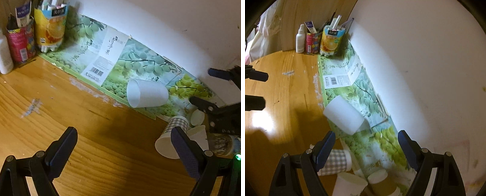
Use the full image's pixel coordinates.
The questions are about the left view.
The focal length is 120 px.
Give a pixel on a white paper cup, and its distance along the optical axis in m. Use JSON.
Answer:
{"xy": [147, 93], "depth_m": 0.254}

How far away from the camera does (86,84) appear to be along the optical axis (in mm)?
271

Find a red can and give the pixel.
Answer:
(20, 43)

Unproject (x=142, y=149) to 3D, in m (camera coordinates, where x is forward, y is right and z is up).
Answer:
(0.239, 0.047, -0.109)

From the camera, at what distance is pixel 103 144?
0.22m

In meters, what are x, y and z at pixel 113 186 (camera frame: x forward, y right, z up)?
(0.180, -0.013, -0.160)

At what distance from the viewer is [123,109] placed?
0.898ft

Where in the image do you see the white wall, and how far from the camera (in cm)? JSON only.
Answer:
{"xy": [162, 10], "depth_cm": 19.6}

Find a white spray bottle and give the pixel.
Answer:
(0, 48)

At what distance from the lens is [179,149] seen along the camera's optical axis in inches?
3.45

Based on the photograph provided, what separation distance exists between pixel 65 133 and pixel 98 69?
0.24m

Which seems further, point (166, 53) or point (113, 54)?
point (113, 54)

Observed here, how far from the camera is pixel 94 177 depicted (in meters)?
0.18

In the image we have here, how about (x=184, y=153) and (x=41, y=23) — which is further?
(x=41, y=23)

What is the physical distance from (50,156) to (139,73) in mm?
309

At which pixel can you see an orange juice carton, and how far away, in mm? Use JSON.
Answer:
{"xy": [51, 28], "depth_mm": 213}

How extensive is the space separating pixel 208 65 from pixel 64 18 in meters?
0.37

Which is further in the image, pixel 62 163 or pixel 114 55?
pixel 114 55

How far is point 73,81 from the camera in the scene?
0.858 ft

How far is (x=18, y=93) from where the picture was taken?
19.3cm

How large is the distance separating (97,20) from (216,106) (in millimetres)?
304

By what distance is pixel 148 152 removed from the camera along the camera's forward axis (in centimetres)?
24.0

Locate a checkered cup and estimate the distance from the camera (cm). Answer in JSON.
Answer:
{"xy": [166, 144], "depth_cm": 22.6}
